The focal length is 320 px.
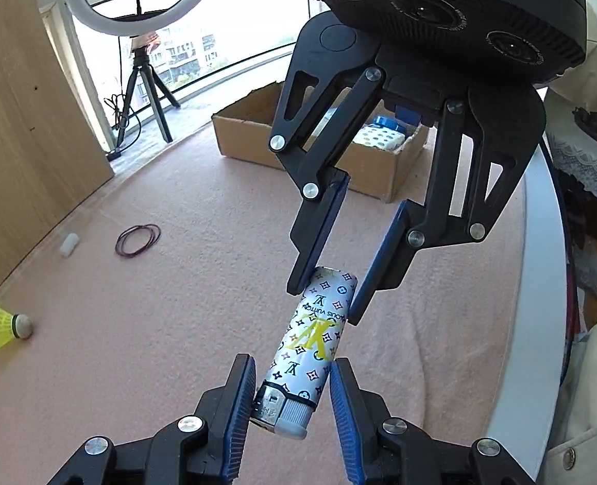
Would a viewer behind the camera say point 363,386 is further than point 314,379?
Yes

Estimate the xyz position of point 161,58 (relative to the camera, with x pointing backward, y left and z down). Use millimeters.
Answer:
(-625, 322, -456)

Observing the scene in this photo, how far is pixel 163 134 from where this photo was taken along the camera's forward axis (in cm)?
51.4

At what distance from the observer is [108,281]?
0.979 feet

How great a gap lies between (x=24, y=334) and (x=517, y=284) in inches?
20.42

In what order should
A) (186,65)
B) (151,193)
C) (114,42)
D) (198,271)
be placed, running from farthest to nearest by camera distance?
(186,65) > (114,42) > (151,193) > (198,271)

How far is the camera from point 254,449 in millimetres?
181

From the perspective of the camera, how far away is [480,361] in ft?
0.690

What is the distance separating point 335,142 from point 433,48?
0.054 m

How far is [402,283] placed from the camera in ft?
0.884

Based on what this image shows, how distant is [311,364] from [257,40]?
1.037 m

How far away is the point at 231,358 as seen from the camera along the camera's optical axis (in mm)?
232

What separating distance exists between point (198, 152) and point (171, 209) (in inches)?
5.55

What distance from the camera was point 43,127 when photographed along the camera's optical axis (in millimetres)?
333

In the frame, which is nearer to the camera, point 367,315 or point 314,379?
point 314,379

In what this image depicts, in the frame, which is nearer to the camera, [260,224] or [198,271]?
[198,271]

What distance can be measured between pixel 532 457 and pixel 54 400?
1.354 feet

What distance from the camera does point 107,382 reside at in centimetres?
21.8

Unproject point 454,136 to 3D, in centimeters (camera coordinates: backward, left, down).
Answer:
(-10.3, -5.7, -4.1)

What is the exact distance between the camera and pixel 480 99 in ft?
0.294

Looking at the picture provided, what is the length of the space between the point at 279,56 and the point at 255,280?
35.20 inches

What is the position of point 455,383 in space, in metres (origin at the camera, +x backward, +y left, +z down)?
(-0.201, -0.120, 0.103)

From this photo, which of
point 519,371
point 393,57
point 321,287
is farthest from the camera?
point 519,371
